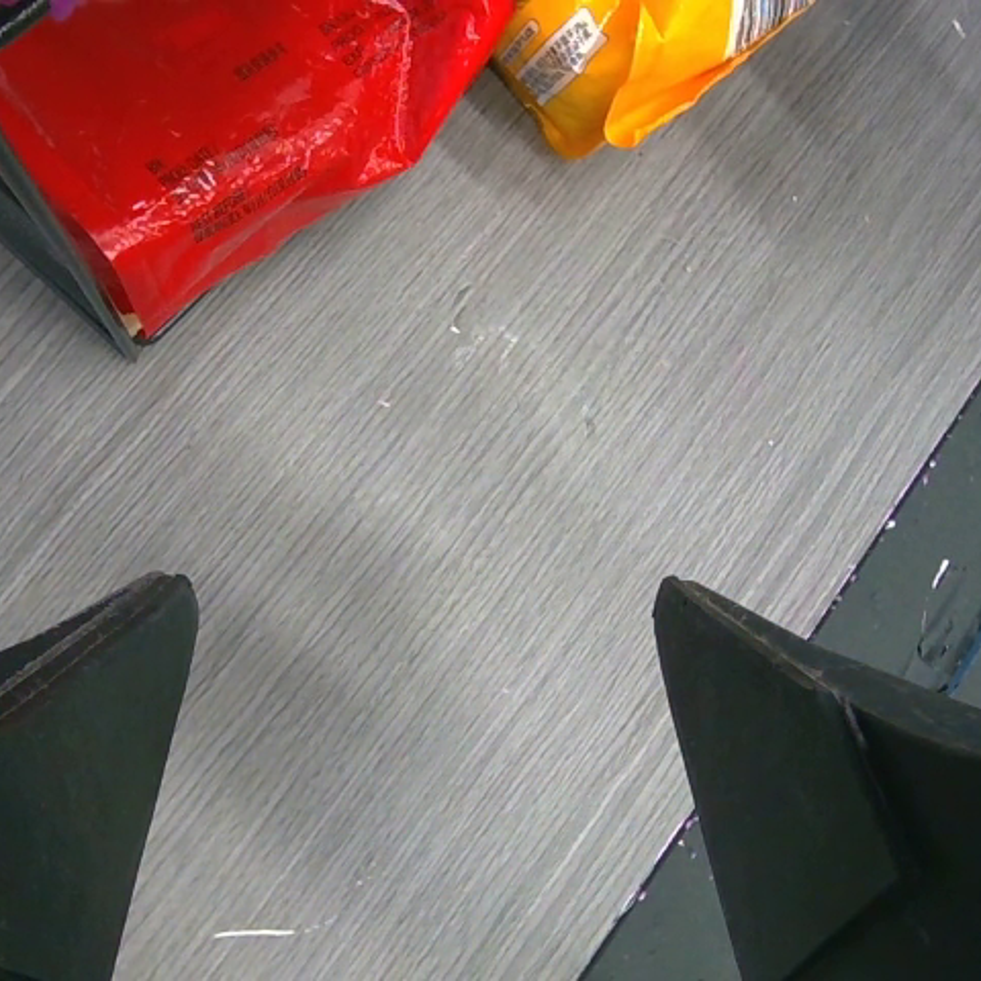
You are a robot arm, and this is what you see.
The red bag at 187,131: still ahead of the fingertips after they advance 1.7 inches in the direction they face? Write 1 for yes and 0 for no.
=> 1
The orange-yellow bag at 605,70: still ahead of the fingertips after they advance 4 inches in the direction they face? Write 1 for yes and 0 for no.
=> 1
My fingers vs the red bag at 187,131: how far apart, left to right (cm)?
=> It comes to 5.3 centimetres to the left.
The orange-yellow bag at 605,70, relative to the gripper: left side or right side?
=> Pretty sure it's right.
